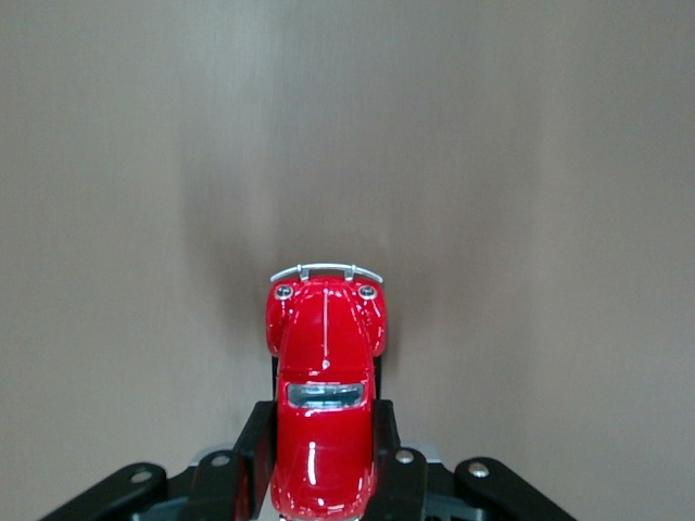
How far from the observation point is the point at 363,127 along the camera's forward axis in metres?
0.160

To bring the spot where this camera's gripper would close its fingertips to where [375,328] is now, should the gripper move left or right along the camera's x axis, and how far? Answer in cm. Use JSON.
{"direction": "right", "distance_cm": 1.9}

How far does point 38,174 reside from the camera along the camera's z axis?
0.504ft

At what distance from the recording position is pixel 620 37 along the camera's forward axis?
163mm

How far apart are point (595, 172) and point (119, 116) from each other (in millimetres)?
186

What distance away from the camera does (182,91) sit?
0.153 metres

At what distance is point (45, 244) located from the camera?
157 millimetres

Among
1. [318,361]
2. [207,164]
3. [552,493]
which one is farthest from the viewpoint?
[552,493]

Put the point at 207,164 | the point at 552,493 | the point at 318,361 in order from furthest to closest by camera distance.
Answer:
the point at 552,493, the point at 207,164, the point at 318,361

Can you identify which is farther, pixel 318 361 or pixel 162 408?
pixel 162 408

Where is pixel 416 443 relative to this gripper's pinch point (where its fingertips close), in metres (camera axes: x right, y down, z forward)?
(0.037, 0.010, 0.005)

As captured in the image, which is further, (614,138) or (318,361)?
(614,138)

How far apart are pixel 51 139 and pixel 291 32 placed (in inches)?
3.78

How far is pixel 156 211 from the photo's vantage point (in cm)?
15.9

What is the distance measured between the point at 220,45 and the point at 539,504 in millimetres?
171

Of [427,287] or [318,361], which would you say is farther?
[427,287]

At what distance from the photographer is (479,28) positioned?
0.158 m

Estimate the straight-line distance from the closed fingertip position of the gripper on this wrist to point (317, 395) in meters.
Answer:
0.035

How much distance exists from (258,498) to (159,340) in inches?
2.88

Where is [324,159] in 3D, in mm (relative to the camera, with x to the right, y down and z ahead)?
(-10, -40, 160)

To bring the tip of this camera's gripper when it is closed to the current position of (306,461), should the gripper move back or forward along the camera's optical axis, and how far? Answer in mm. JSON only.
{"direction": "back", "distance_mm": 31}

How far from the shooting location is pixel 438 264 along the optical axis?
0.170 metres

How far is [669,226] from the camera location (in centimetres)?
17.6

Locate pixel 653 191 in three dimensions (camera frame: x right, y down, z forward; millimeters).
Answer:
(125, -31, 173)

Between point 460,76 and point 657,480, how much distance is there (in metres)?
0.202

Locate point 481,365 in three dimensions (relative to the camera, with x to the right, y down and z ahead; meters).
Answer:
(0.056, 0.043, 0.178)

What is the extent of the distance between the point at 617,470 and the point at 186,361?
0.649 ft
